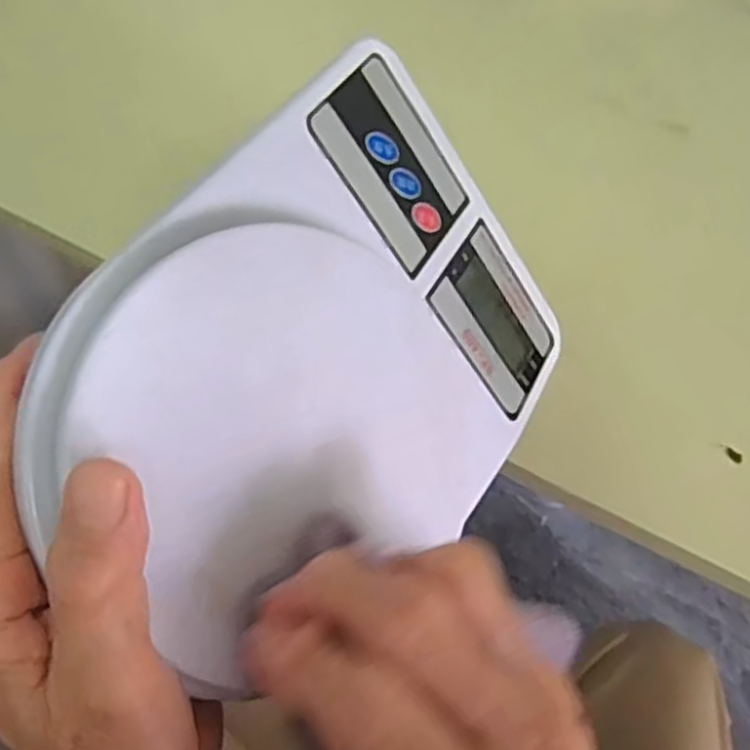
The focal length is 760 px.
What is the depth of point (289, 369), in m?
0.246
